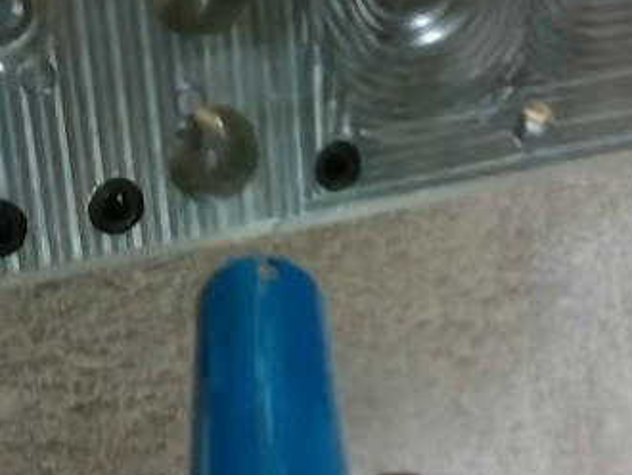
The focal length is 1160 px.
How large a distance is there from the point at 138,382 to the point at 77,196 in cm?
9.0

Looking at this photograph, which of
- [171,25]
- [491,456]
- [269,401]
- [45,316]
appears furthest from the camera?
[491,456]

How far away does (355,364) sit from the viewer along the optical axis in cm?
31.4

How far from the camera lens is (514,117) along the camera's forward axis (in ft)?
0.811

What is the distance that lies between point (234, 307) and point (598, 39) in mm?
143

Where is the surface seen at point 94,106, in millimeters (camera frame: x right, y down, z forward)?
(-39, -23, 203)

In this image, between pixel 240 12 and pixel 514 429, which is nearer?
pixel 240 12

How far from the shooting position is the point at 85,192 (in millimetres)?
206

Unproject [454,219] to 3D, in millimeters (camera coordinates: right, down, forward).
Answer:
(37, -5, 318)

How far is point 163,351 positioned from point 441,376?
8.5cm

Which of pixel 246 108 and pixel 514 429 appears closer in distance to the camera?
pixel 246 108

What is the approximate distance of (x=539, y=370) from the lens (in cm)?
34.6

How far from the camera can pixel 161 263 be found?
28.0 centimetres

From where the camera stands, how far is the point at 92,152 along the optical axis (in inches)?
8.06

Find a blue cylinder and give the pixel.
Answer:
(261,437)

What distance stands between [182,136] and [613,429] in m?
0.207

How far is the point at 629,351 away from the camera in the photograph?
14.22 inches

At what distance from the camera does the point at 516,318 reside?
337 millimetres
